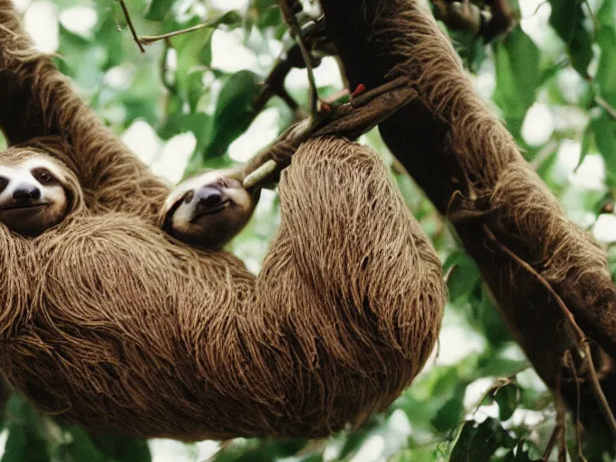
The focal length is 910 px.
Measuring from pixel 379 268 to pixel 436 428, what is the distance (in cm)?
139

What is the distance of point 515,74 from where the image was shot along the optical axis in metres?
4.63

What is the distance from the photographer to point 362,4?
4.07m

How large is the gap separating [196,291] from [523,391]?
68.7 inches

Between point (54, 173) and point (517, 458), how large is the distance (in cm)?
252

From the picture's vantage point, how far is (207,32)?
5115mm

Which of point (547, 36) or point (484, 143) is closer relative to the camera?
point (484, 143)

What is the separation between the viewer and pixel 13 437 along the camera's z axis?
15.2ft

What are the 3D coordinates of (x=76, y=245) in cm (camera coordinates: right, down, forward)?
(-100, 6, 393)

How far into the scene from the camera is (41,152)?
4.68 m

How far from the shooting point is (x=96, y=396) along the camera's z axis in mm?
3722

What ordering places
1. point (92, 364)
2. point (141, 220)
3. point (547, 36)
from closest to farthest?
point (92, 364) → point (141, 220) → point (547, 36)

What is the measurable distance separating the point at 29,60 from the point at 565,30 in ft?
9.32

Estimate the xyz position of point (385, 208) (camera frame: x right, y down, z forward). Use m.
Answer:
(0.32, -0.09, 3.78)

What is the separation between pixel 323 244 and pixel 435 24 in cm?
144

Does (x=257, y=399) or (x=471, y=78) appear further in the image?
(x=471, y=78)

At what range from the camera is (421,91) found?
14.0 feet

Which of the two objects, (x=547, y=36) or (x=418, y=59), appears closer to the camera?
(x=418, y=59)

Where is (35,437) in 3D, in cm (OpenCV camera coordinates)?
(-140, 106, 468)

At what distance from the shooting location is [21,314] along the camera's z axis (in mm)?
3660

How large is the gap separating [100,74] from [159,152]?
62 centimetres

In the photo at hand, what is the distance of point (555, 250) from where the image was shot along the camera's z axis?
4.31 m

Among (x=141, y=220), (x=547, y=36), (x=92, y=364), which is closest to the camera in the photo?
(x=92, y=364)
